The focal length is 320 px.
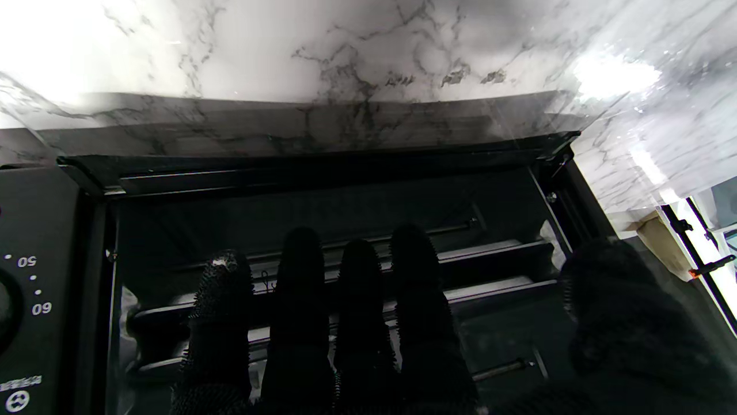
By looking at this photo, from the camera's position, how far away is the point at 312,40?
0.128 m

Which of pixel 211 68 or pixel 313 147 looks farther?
pixel 313 147

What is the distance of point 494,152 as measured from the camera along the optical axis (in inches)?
7.07

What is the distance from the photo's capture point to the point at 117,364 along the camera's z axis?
12.4cm

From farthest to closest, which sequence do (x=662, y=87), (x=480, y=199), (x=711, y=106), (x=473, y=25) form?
(x=711, y=106) > (x=662, y=87) > (x=480, y=199) > (x=473, y=25)

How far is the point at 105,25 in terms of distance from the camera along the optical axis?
105mm

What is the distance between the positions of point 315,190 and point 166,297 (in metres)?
0.085

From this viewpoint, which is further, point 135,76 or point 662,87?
point 662,87

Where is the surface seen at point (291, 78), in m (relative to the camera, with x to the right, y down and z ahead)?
(-0.032, -0.060, 0.143)

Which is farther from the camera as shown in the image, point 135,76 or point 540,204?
point 540,204

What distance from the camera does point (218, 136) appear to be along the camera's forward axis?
165mm

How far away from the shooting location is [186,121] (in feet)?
0.498

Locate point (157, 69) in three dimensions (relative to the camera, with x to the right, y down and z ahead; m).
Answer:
(-0.081, -0.056, 0.124)

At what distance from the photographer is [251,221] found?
0.155 meters

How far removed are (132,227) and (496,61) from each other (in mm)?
194

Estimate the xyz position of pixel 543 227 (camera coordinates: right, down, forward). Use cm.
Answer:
(11.2, 1.0, 19.3)

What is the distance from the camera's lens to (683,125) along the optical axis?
0.931ft

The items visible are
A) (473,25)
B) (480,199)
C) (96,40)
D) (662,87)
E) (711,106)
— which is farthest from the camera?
(711,106)

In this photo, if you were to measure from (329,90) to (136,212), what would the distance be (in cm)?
10.7

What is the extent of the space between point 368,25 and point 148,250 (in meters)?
0.138

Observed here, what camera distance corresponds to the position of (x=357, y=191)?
0.173 metres

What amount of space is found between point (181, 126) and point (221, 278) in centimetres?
9.3

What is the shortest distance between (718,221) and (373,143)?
2527 millimetres
